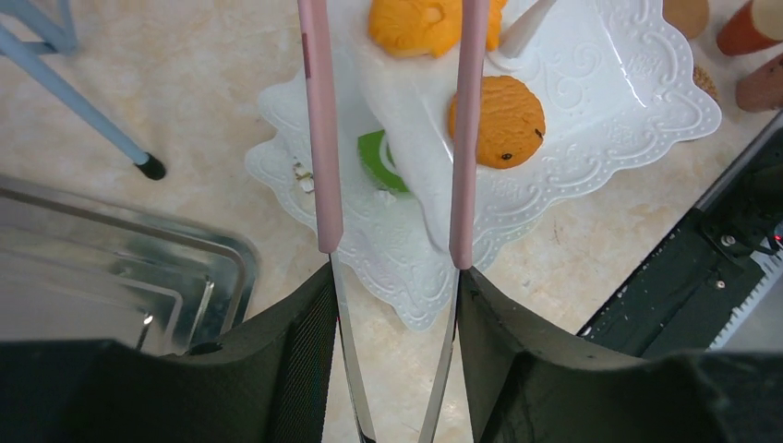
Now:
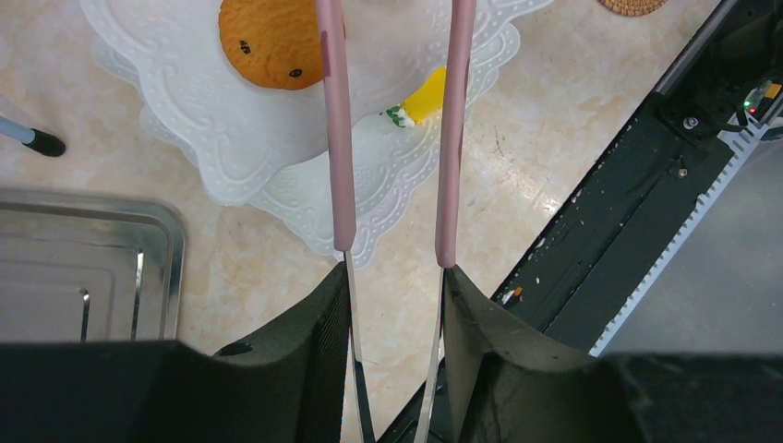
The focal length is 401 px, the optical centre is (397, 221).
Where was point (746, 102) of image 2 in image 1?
[775, 230]
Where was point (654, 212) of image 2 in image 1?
[692, 318]
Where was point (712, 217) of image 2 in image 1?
[746, 330]
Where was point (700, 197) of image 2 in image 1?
[734, 309]
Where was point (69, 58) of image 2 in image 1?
[189, 97]
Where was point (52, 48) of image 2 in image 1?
[177, 86]
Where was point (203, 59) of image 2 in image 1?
[433, 132]
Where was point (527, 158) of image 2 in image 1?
[580, 249]
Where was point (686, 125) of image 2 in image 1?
[724, 241]
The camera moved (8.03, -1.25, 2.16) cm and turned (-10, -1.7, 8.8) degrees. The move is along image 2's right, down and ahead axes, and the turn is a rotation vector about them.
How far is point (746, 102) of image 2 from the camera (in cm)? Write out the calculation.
Match in image 1: (775, 230)
Lens distortion: small
Without the rotation = (775, 230) rotated by (10, 1.7, -8.8) degrees = (799, 96)
Parallax in x = 799 − 746 = 53 px
Pixels from centre = 799 − 397 = 402 px
Depth = (focal length × move right − pixels from centre × move ahead) / parallax = (401 × 8.03 − 402 × 2.16) / 53 = (3220.03 − 868.32) / 53 = 2351.71 / 53 = 44.4 cm
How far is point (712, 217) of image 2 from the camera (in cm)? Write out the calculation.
Match in image 1: (746, 330)
Lens distortion: small
Without the rotation = (746, 330) rotated by (10, 1.7, -8.8) degrees = (767, 204)
Parallax in x = 767 − 712 = 55 px
Pixels from centre = 767 − 397 = 370 px
Depth = (focal length × move right − pixels from centre × move ahead) / parallax = (401 × 8.03 − 370 × 2.16) / 55 = (3220.03 − 799.2) / 55 = 2420.83 / 55 = 44.0 cm
